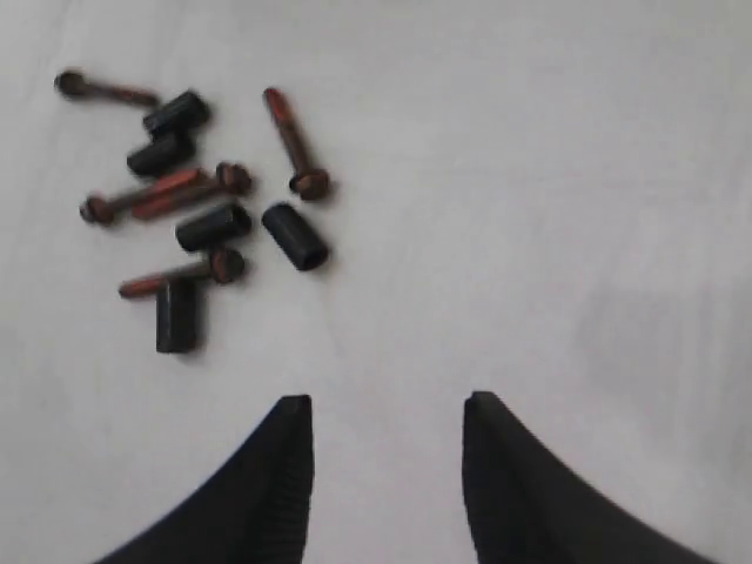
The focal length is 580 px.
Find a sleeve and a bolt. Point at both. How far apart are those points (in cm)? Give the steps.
Sleeve: at (295, 235), depth ≈ 26.8 cm
Bolt: at (291, 141), depth ≈ 28.9 cm
Gap across the image ≈ 4.8 cm
Depth gap = 28.9 - 26.8 = 2.1 cm
Straight-line distance = √(gap across the image² + depth gap²) = √(4.8² + 2.1²) = 5.2 cm
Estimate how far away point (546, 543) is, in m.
0.069
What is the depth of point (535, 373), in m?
0.228
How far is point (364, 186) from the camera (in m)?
0.276
